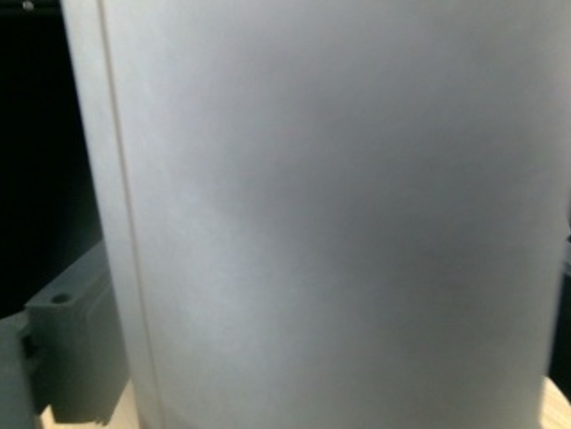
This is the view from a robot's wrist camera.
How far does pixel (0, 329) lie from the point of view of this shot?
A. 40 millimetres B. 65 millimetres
B
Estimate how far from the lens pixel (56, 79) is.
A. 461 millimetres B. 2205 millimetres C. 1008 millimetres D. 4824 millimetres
C
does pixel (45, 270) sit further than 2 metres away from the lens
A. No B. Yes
A
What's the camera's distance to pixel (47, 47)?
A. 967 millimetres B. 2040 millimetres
A
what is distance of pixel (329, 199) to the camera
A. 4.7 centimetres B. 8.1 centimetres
A
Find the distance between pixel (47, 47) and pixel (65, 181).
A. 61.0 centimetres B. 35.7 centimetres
B
